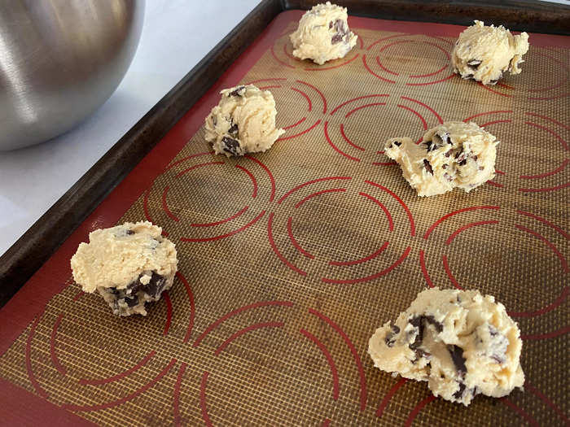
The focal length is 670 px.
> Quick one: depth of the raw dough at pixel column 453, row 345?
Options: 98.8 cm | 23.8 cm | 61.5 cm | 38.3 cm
23.8 cm
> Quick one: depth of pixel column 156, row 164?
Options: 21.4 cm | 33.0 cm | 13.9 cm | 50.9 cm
33.0 cm
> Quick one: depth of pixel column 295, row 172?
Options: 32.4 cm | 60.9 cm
32.4 cm
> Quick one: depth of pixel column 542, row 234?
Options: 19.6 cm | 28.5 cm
28.5 cm
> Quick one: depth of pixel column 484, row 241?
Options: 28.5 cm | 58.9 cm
28.5 cm
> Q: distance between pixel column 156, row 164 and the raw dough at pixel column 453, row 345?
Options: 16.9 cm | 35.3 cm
16.9 cm
